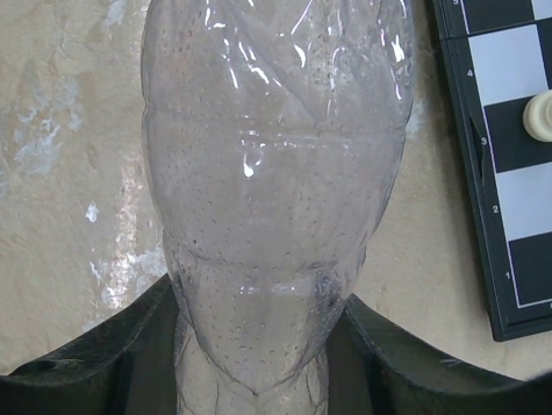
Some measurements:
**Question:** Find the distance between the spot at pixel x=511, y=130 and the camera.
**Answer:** ~240 millimeters

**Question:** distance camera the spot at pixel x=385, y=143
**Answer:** ~84 millimeters

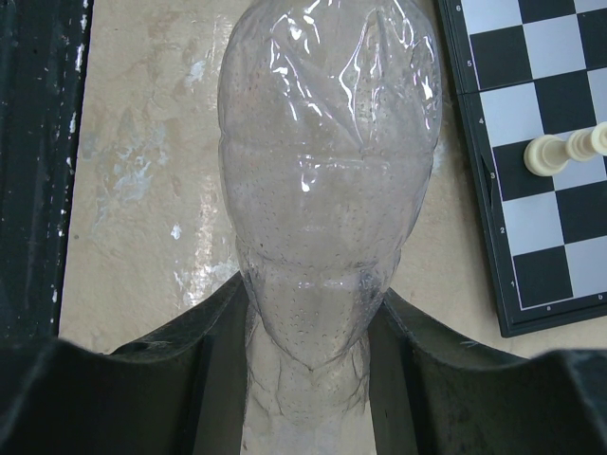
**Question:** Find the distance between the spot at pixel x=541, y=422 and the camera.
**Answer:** ~37 millimeters

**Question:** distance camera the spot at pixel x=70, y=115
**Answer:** ~242 millimeters

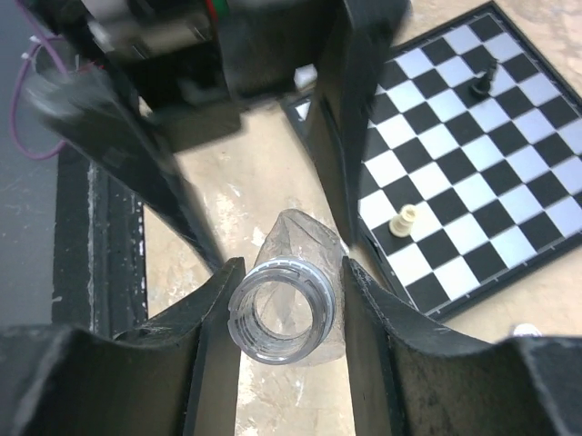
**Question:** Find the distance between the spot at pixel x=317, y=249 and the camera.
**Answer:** ~141 millimeters

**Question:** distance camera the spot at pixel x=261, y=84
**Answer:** ~152 millimeters

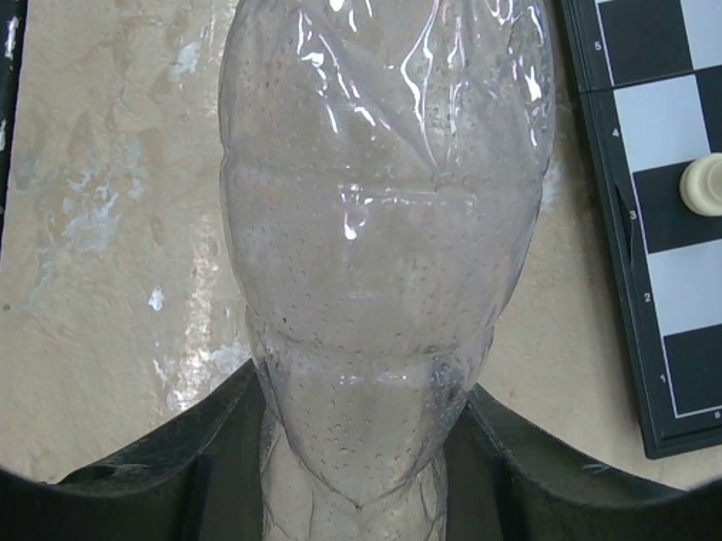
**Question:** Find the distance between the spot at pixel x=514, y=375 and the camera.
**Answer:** ~254 millimeters

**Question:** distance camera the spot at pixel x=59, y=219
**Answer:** ~248 millimeters

